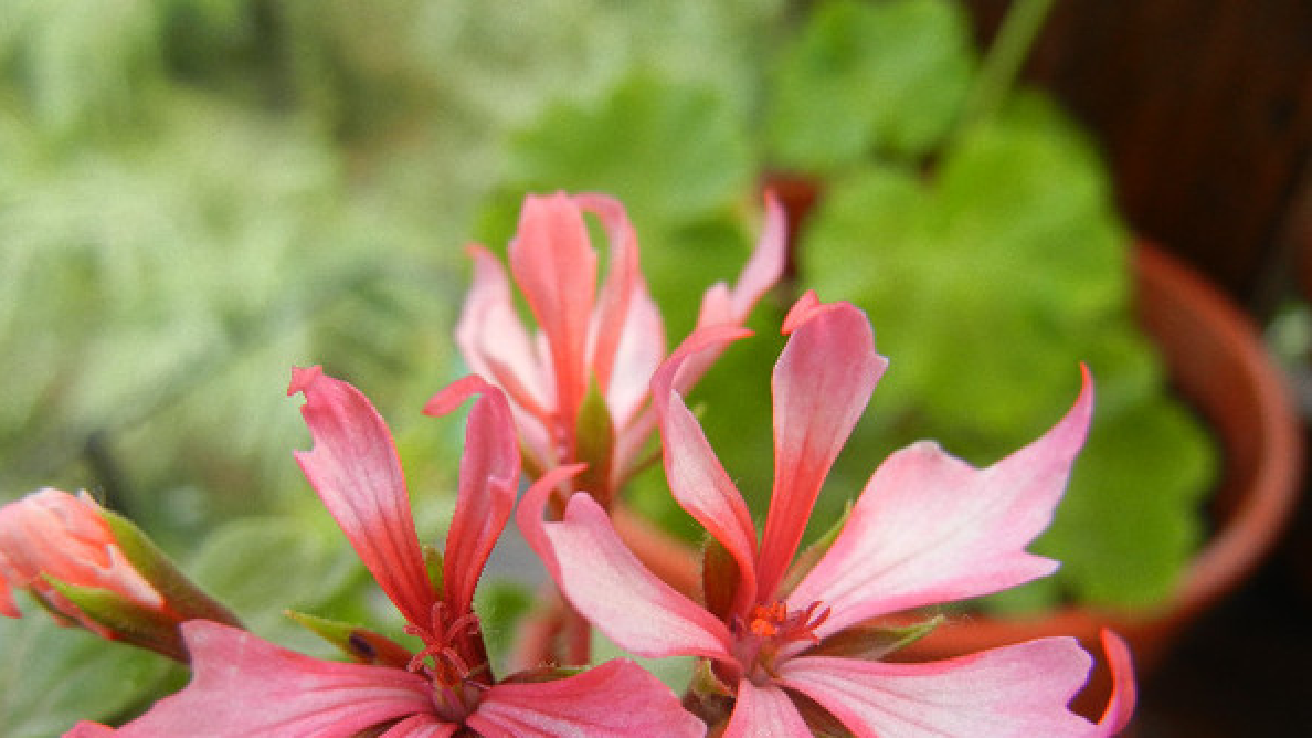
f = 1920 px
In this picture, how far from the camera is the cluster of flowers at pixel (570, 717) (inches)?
5.2 in
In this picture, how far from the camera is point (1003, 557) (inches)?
5.4 in
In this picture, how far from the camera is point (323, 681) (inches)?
5.3 in
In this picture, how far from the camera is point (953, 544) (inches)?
5.5 in
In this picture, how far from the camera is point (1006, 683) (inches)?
5.2 in
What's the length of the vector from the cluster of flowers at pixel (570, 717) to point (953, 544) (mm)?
32 mm
